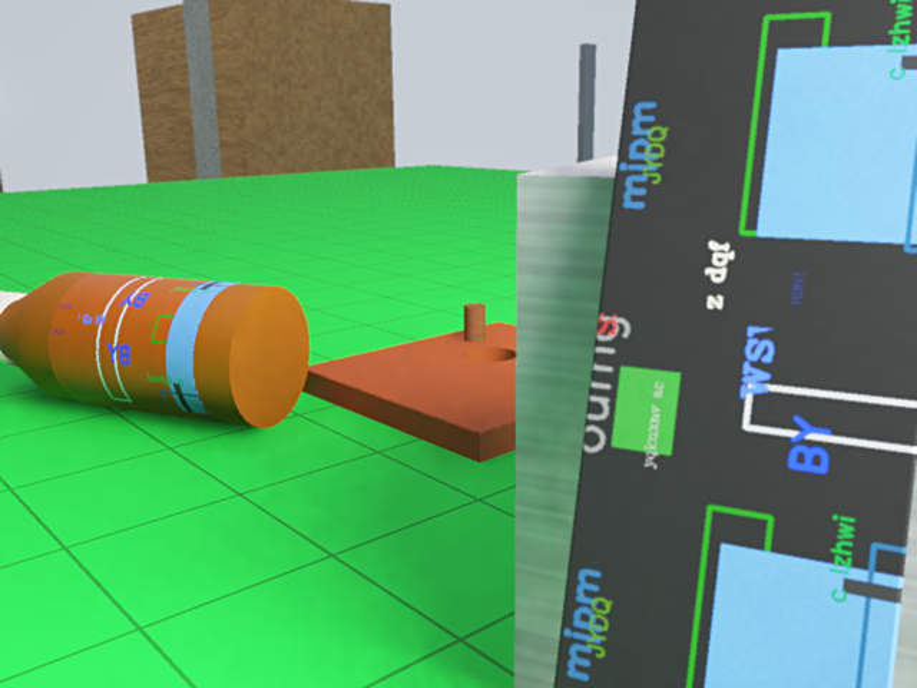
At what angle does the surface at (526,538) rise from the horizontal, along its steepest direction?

About 90°

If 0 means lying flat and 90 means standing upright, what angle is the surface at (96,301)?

About 40°

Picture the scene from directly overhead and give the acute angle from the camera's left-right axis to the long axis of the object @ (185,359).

About 22°

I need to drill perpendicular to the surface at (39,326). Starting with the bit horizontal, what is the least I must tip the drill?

About 24°

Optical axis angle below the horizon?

About 15°

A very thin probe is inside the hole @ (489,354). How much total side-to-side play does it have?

About 0.9 inches

